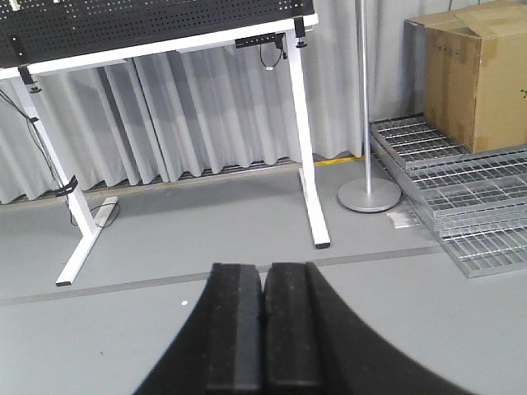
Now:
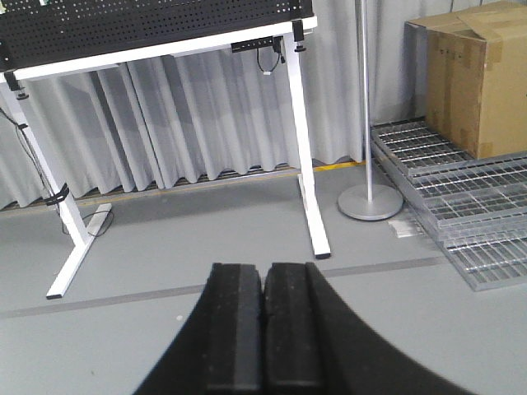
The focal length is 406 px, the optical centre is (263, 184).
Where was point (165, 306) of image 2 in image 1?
[170, 292]
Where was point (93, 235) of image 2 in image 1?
[100, 226]
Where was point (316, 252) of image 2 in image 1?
[316, 241]
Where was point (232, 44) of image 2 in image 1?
[236, 40]
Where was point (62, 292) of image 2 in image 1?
[71, 279]
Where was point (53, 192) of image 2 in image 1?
[63, 184]
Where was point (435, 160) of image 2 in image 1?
[432, 153]
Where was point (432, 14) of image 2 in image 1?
[431, 12]
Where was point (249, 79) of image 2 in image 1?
[252, 75]
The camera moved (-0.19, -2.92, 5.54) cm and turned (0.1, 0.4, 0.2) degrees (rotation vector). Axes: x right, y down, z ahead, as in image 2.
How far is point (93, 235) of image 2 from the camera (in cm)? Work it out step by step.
Same point in image 1: (100, 226)
Lens distortion: small
With the camera's turn undone = (100, 226) rotated by (-0.1, -0.4, -0.2) degrees = (97, 227)
Shift in y = 227 - 235 = -8 px, too small to triangulate
Depth ~ 193.6 cm
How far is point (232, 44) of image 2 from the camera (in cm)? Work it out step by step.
Same point in image 1: (236, 40)
Lens distortion: small
With the camera's turn undone = (236, 40) rotated by (-0.1, -0.4, -0.2) degrees = (233, 41)
Shift in y = 41 - 44 = -3 px, too small to triangulate
Depth ~ 122.2 cm
